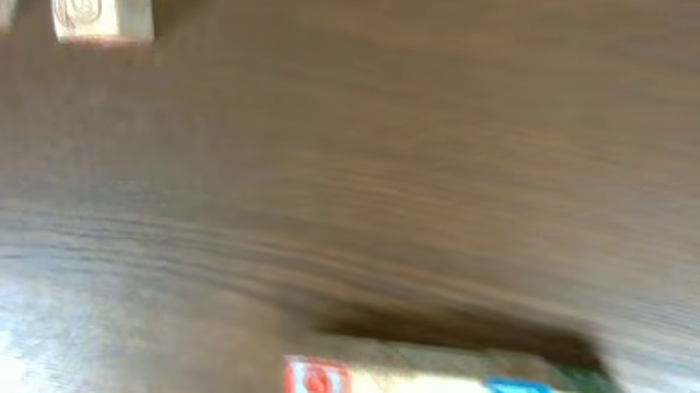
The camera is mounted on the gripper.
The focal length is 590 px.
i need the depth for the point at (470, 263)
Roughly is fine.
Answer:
0.27 m
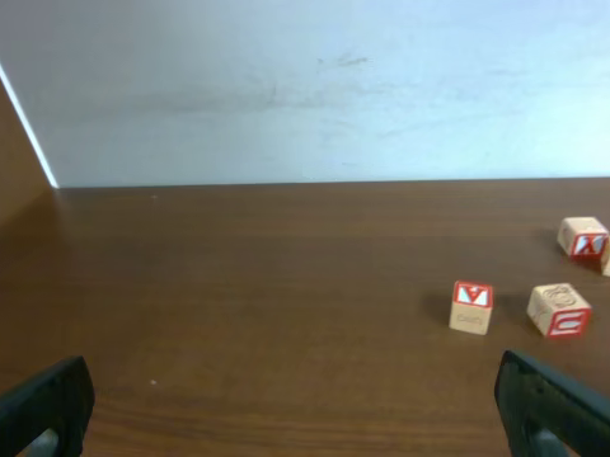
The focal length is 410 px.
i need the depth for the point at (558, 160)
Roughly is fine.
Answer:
0.57 m
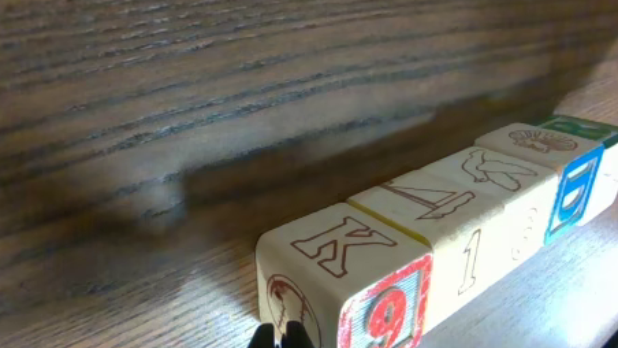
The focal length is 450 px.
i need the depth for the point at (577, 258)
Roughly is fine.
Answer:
0.29 m
